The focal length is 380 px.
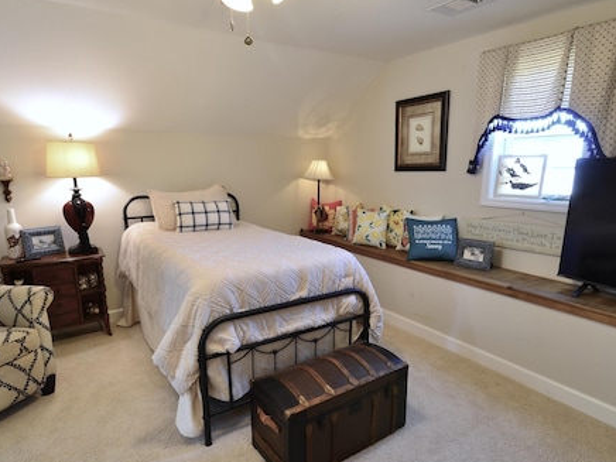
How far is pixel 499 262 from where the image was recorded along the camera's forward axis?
2.93 meters

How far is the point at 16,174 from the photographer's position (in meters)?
2.86

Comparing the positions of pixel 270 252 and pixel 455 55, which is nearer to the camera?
pixel 270 252

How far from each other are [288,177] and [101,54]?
2205 millimetres

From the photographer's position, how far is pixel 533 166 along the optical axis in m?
2.78

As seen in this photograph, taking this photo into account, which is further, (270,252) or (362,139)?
(362,139)

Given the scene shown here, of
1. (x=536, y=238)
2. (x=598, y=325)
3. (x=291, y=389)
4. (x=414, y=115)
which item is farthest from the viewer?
(x=414, y=115)

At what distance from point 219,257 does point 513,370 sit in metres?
2.08

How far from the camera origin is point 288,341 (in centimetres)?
213

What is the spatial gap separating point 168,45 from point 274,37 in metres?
0.79

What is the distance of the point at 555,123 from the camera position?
8.28 ft

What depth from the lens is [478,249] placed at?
2918 millimetres

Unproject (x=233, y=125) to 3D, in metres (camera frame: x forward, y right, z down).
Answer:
(3.80, -0.76, -1.06)

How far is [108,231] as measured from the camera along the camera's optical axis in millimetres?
3321

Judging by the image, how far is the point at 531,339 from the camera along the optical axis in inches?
97.1

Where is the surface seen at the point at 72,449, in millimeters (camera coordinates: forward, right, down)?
(1825, -1194, 1111)

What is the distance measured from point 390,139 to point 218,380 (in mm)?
2778

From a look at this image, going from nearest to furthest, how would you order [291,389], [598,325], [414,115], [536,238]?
[291,389]
[598,325]
[536,238]
[414,115]

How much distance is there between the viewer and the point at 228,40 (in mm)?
2909

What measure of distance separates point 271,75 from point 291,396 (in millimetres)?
2758

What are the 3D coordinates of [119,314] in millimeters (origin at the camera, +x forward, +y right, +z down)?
(3384, -1749, 774)

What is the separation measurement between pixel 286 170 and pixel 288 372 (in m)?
2.82

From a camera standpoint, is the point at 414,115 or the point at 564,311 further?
the point at 414,115
